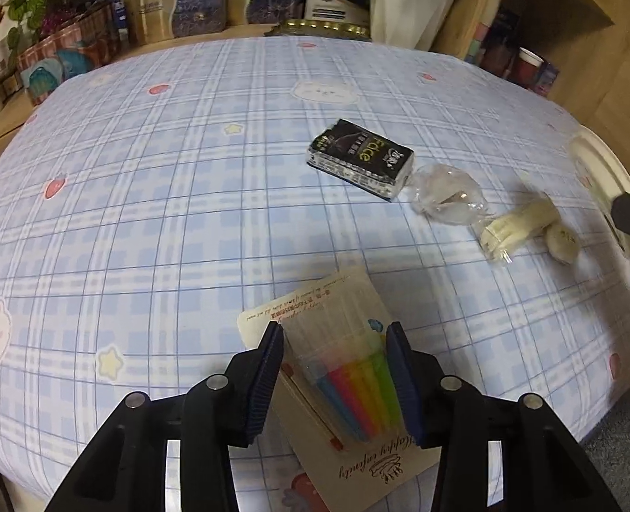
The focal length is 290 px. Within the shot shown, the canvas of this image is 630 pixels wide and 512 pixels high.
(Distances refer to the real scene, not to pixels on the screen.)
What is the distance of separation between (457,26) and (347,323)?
1.952ft

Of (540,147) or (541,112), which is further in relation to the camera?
(541,112)

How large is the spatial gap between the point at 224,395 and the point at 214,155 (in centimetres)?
17.2

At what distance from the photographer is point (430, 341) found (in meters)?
0.14

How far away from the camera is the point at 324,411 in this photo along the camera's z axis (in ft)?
0.38

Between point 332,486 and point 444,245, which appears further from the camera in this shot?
point 444,245

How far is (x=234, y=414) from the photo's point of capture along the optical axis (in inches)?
2.65

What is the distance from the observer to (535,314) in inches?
5.80

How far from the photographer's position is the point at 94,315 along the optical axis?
0.403ft

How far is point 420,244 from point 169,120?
233 millimetres

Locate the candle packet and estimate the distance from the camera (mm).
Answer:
[335,392], 120 mm

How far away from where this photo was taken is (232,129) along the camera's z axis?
0.692 feet

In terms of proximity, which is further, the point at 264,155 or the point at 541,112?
the point at 541,112

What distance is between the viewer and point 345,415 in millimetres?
116

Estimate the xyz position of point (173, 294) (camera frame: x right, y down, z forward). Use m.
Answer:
(-0.073, 0.020, 0.136)

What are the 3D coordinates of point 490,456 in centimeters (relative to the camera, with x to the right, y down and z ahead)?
(8.9, 10.6, 10.1)

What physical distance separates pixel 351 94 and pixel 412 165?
0.12m

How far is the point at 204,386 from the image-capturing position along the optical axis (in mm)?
75
